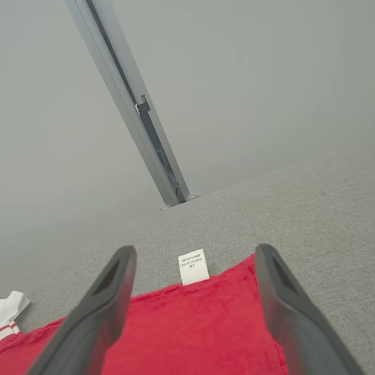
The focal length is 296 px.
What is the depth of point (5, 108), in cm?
62.4
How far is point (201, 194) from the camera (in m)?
0.749
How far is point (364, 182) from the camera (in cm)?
32.8
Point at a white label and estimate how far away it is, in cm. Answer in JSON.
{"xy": [193, 267], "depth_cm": 26.7}
